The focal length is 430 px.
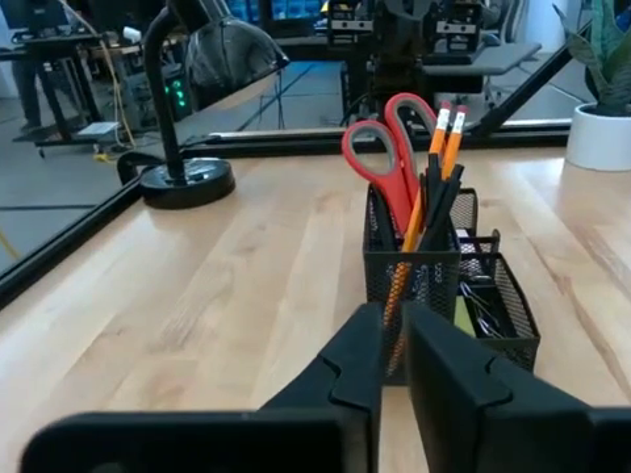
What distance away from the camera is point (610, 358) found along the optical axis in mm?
272

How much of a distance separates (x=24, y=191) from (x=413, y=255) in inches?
148.10

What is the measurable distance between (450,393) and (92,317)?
380 millimetres

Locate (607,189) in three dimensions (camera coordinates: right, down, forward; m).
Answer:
(0.363, -0.058, 0.499)

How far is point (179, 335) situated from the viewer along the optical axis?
345 millimetres

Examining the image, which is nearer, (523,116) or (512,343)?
(512,343)

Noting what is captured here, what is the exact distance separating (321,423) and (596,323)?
1.127 feet

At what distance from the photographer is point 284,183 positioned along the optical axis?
2.039 feet

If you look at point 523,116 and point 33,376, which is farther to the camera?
point 523,116

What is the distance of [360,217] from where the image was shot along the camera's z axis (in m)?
0.50

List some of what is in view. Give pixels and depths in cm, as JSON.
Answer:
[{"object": "red-handled scissors", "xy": [381, 181], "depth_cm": 28.1}]

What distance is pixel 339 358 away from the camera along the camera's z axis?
0.07 meters

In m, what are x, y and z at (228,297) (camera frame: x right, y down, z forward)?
(-0.077, 0.054, 0.384)

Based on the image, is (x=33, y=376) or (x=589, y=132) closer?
(x=33, y=376)

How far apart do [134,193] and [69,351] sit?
312 mm

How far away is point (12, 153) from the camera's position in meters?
4.29

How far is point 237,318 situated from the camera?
1.174 feet

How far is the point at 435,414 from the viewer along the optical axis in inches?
3.03
